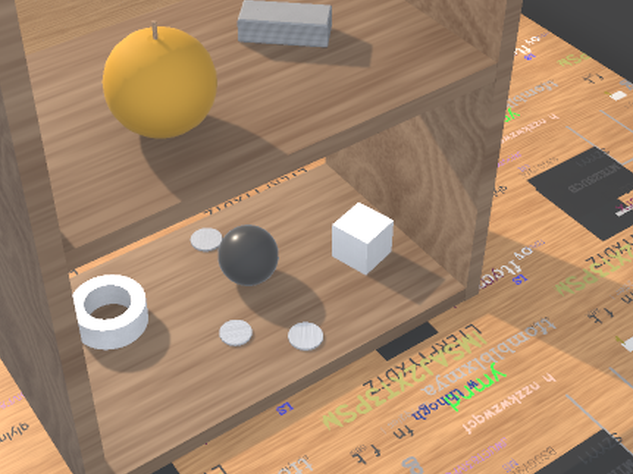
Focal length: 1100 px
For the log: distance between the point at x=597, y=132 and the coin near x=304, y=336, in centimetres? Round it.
34 cm.
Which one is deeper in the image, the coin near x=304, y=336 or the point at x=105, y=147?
The coin near x=304, y=336.
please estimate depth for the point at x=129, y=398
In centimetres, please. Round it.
70 cm.
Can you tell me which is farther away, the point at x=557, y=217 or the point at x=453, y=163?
The point at x=557, y=217.
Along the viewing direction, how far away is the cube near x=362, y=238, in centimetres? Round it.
77 cm.
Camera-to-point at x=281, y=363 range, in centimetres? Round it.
73 cm.
